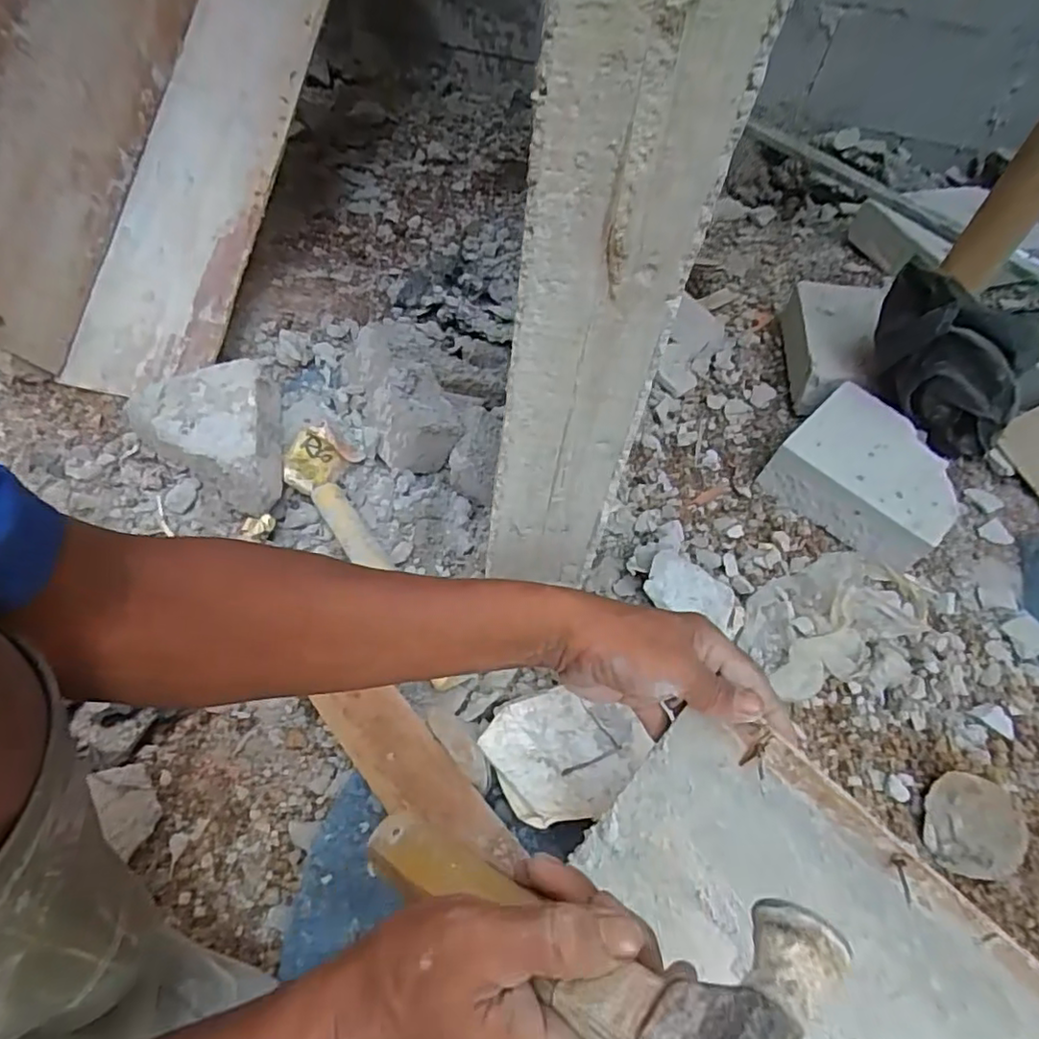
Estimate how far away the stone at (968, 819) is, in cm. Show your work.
Opposite edges: (975, 774), (975, 879)
Real size ≈ 9.8 cm
Size in the image = 879 − 774 = 105 px
Focal length ≈ 620 px
Distance from the camera = focal length × real size / size in the image = 620 × 9.8 / 105 = 57.9 cm
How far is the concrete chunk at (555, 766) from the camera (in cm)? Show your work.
Opposite edges: (478, 744), (654, 744)
Real size ≈ 15.9 cm
Size in the image = 654 − 478 = 176 px
Distance from the camera = focal length × real size / size in the image = 620 × 15.9 / 176 = 56.0 cm
